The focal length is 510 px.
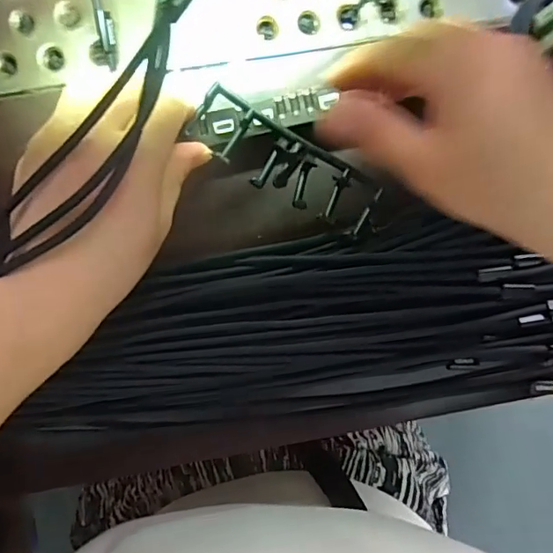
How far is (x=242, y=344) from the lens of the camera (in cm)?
30.7

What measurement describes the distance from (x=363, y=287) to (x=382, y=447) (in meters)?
0.218

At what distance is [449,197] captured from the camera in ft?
0.743

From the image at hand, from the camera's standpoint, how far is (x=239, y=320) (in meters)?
0.302

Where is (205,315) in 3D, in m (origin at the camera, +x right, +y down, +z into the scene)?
(-0.041, 0.024, 0.299)

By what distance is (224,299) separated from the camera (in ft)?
0.980

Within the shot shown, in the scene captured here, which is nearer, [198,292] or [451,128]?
[451,128]

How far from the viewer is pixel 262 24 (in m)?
0.313

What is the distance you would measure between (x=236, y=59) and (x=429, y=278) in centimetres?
16.9

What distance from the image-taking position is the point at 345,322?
30.3 centimetres

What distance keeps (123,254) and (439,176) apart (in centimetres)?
14.6

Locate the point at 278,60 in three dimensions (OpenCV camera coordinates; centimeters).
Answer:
(0.1, -12.3, 31.1)

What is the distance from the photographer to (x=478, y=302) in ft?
0.984

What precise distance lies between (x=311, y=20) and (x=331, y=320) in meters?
0.174

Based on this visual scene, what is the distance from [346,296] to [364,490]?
20.9 centimetres

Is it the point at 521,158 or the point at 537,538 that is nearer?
the point at 521,158

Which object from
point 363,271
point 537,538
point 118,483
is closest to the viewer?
point 363,271

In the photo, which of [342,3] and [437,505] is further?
[437,505]

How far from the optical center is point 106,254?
9.19 inches

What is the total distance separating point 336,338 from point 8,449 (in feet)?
2.012

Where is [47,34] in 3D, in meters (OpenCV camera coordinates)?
(-0.128, -0.133, 0.300)

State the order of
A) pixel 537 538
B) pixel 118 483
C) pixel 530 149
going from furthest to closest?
pixel 537 538
pixel 118 483
pixel 530 149

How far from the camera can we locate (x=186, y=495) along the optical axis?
16.53 inches
